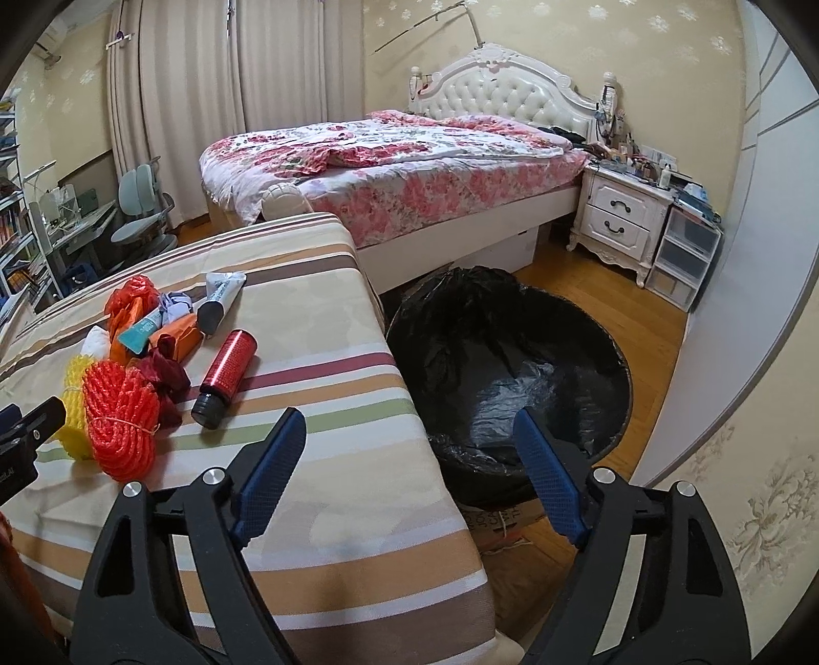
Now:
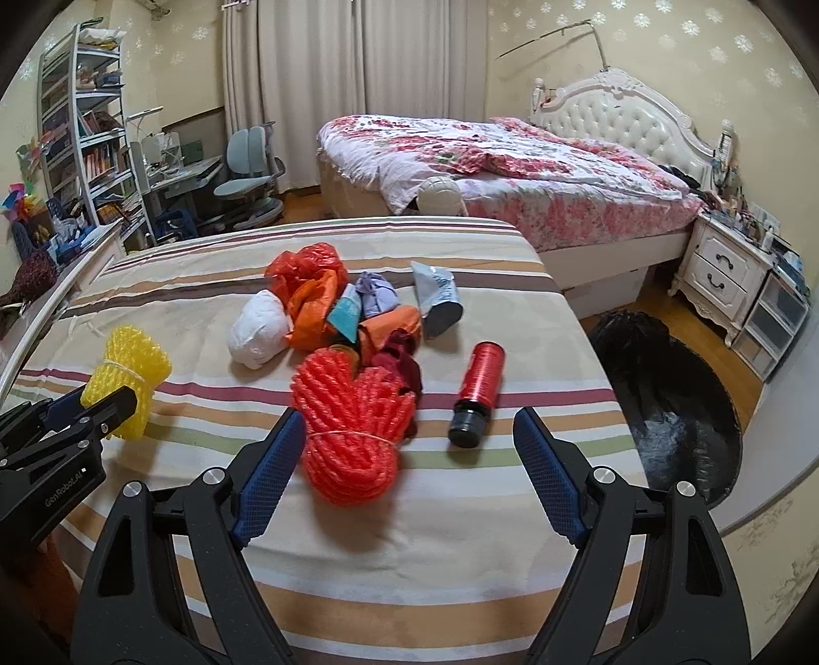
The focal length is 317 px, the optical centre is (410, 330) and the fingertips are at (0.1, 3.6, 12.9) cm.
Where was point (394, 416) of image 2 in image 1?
[136, 403]
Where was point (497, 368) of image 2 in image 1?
[241, 352]
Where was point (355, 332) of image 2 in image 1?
[143, 345]
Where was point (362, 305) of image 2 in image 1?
[160, 321]
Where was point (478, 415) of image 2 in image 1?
[214, 398]
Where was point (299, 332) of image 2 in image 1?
[112, 354]
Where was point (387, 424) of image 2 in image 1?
[131, 410]
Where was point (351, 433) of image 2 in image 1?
[104, 418]
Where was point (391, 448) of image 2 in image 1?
[136, 429]
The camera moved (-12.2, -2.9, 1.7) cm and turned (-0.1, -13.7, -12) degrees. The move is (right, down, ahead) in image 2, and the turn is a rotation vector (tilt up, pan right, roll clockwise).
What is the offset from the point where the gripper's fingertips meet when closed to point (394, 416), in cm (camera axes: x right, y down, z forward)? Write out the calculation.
In image 1: (136, 403)
Lens distortion: too large to triangulate
Estimated depth ≈ 14.5 cm
Right of the camera = (x - centre x) * depth / focal length = (394 - 410) * 14.5 / 317 = -0.7 cm
Down from the camera = (y - centre y) * depth / focal length = (416 - 330) * 14.5 / 317 = 3.9 cm
Offset = (right, down, depth) - fingertips = (-0.7, 3.9, 14.5) - (0.1, 3.6, 12.9) = (-0.8, 0.3, 1.6) cm
Would the fingertips close on that exact spot? maybe
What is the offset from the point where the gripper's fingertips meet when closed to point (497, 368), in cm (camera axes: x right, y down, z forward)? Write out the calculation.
In image 1: (241, 352)
Lens distortion: too large to triangulate
Estimated depth ≈ 19.3 cm
Right of the camera ≈ 5.5 cm
Down from the camera ≈ 2.4 cm
Offset = (right, down, depth) - fingertips = (5.5, 2.4, 19.3) - (0.1, 3.6, 12.9) = (5.4, -1.2, 6.4) cm
Would the fingertips close on that exact spot? no
